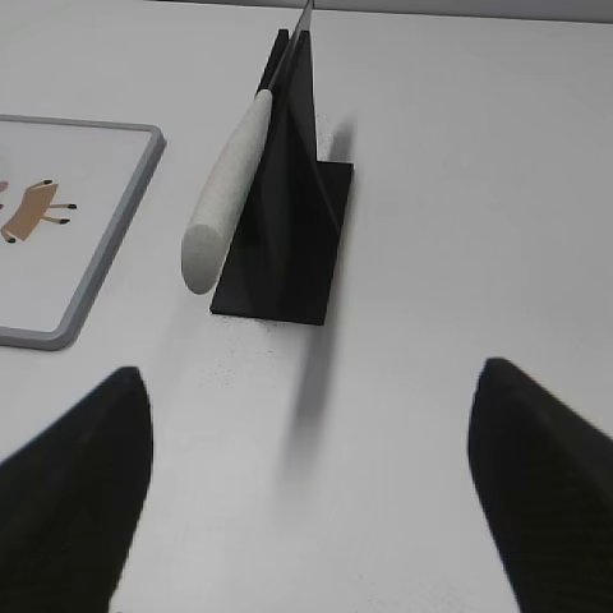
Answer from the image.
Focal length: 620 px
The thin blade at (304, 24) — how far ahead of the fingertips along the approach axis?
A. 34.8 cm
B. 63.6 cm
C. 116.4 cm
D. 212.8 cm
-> A
